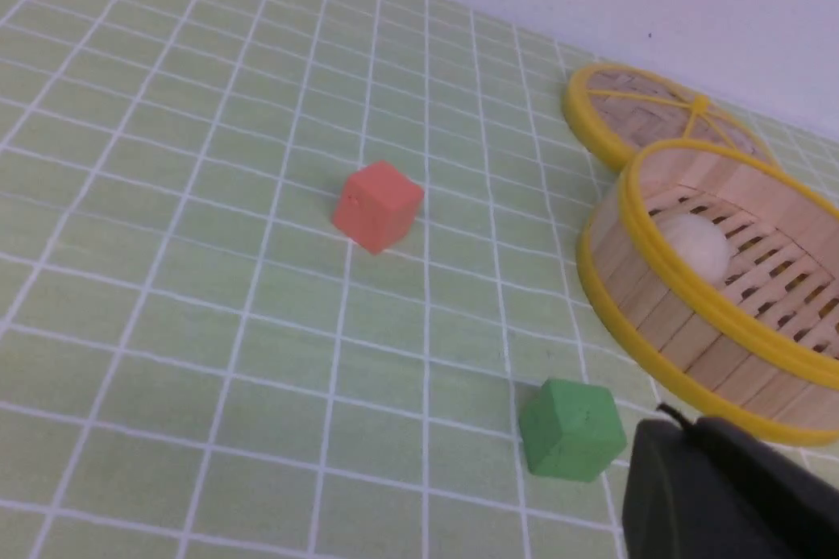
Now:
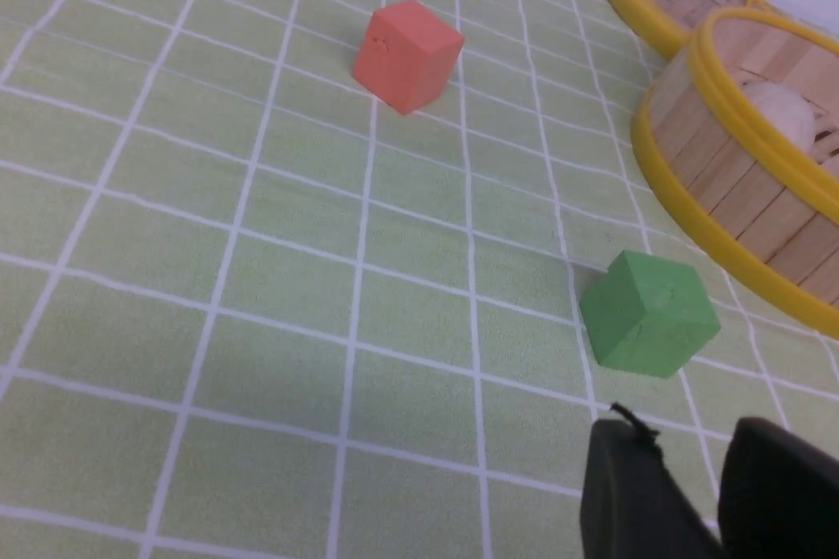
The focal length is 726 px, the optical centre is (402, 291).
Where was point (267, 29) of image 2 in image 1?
[262, 187]
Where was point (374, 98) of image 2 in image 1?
[350, 241]
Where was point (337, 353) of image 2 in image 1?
[309, 478]
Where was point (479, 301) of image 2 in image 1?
[431, 423]
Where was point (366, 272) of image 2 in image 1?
[336, 404]
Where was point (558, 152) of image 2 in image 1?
[509, 276]
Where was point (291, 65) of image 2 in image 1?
[280, 219]
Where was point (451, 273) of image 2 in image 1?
[408, 398]
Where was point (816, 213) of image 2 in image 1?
[720, 334]
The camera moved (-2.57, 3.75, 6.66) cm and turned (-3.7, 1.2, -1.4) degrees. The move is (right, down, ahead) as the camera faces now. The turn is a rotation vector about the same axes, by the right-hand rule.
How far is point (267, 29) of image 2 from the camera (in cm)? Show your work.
Match in image 1: (262, 187)
Lens distortion: small
Without the rotation = (262, 187) rotated by (3.7, -1.2, 1.4) degrees = (248, 134)
Disparity in y = 134 - 29 = 105 px
Pixels from centre = 134 - 291 = -157 px
Depth = (focal length × move down - pixels from centre × move ahead) / disparity = (726 × 3.75 - (-157) × 6.66) / 105 = (2722.5 - (-1045.62)) / 105 = 3768.12 / 105 = 35.9 cm
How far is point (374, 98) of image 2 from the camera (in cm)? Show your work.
Match in image 1: (350, 241)
Lens distortion: small
Without the rotation = (350, 241) rotated by (3.7, -1.2, 1.4) degrees = (336, 192)
Disparity in y = 192 - 98 = 94 px
Pixels from centre = 192 - 291 = -99 px
Depth = (focal length × move down - pixels from centre × move ahead) / disparity = (726 × 3.75 - (-99) × 6.66) / 94 = (2722.5 - (-659.34)) / 94 = 3381.84 / 94 = 36.0 cm
